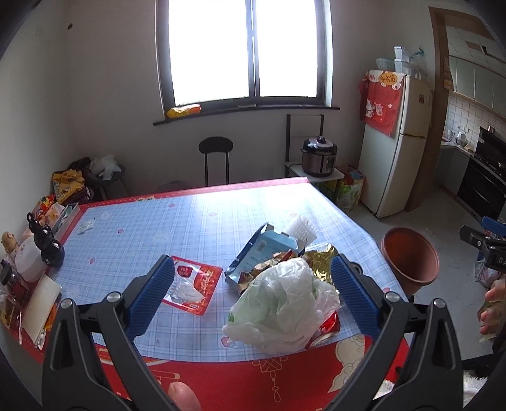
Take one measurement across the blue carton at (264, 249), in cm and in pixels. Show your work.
True size ≈ 16.8 cm
Endpoints: (225, 274), (288, 235)
Size in pixels = sqrt((288 - 225)^2 + (274 - 235)^2) = 74 px
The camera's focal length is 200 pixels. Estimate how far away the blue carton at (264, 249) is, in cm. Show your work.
Depth = focal length * true size / size in pixels = 200 * 16.8 / 74 = 45.4 cm
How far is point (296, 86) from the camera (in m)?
1.50
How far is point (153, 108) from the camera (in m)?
1.15
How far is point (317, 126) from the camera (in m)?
1.58
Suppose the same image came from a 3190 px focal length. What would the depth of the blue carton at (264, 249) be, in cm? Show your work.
Depth = focal length * true size / size in pixels = 3190 * 16.8 / 74 = 724.2 cm
